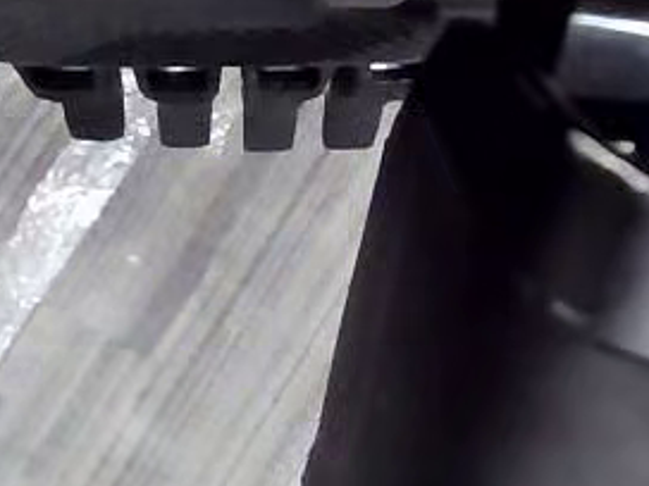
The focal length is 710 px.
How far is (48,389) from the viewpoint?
630 millimetres

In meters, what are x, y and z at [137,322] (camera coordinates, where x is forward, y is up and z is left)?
(0.652, -0.075, 0.174)

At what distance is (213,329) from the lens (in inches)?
27.00

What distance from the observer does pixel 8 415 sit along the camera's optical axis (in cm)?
61.9

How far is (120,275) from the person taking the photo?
63.5 cm

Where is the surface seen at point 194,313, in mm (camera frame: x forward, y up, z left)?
(673, -67, 124)

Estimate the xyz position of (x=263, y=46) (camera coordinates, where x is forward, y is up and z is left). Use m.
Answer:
(0.097, 0.027, 0.008)

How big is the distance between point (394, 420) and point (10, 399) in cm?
63.7

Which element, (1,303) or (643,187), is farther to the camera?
(1,303)

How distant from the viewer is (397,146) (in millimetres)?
69

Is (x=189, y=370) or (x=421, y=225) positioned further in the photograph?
(x=189, y=370)

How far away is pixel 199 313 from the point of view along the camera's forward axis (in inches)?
26.59

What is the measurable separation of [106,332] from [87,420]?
0.280 feet

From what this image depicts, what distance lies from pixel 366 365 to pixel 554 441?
0.92 inches

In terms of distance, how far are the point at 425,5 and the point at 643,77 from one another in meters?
0.022

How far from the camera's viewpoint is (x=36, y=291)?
605 mm

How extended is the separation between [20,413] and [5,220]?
0.179m

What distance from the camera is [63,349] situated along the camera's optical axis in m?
0.628

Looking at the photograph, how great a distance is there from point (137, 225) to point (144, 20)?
58.1 cm

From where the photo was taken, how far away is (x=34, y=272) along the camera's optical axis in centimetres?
60.0
